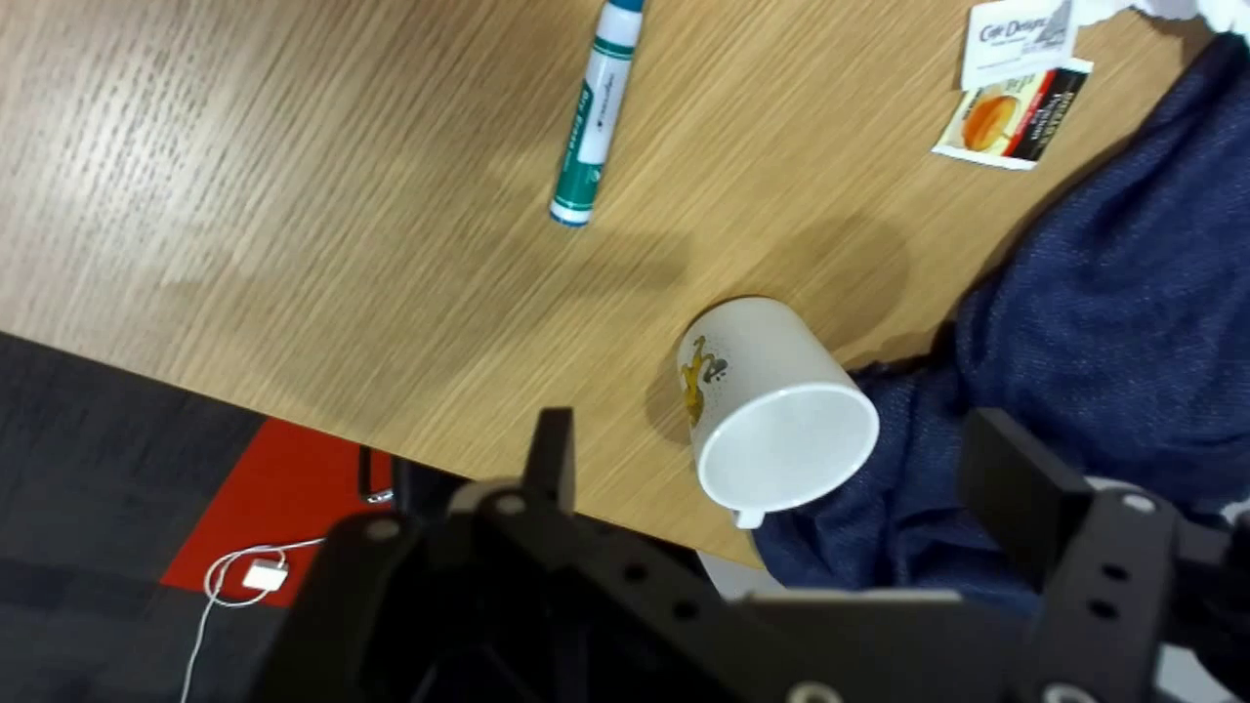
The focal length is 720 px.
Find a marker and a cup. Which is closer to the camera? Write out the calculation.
Marker: pixel (618, 30), depth ≈ 28.6 cm
Cup: pixel (783, 416), depth ≈ 37.9 cm
Comparison: 28.6 < 37.9
Closer: marker
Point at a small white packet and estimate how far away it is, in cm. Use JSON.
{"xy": [1021, 30], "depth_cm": 33.0}
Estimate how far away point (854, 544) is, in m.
0.504
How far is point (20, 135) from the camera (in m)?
0.280
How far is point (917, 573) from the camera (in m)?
0.491
